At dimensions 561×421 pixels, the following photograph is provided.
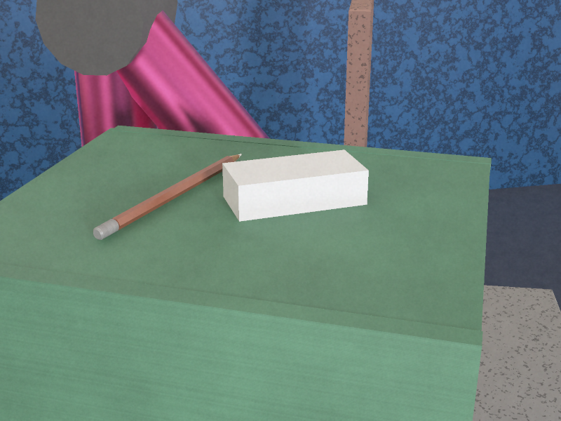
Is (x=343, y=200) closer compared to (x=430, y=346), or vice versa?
(x=430, y=346)

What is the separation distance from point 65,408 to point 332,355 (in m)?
0.15

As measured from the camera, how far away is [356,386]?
13.55 inches

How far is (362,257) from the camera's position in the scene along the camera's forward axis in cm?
39.2

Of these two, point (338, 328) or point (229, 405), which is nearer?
point (338, 328)

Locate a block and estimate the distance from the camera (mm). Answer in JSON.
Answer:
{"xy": [294, 184], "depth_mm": 434}

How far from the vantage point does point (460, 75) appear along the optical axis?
3.99 metres

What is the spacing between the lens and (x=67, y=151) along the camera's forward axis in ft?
12.28

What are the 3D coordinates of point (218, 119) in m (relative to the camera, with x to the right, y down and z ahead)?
(-0.056, -0.082, 0.688)

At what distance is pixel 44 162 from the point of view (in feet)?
12.28

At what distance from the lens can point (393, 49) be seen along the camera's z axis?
152.06 inches

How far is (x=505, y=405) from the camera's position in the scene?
1.15 m

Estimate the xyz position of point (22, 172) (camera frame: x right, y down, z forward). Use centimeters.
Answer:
(-126.4, -18.7, 374.0)

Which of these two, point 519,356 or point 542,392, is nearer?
point 542,392

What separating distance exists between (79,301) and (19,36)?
3407 mm

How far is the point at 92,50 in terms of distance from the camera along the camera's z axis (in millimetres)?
668

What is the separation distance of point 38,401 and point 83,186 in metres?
0.14

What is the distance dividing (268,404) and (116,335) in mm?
80
